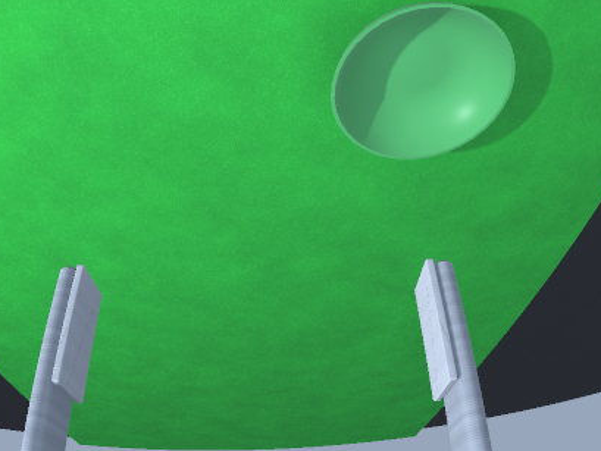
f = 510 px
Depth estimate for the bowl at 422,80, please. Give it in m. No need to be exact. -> 0.41
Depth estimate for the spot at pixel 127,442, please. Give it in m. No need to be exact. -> 1.23
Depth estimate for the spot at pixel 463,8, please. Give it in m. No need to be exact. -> 0.32
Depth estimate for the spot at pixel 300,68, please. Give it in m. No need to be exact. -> 0.39
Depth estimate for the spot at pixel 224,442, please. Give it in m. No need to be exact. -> 1.24
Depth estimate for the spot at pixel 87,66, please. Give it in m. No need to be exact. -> 0.37
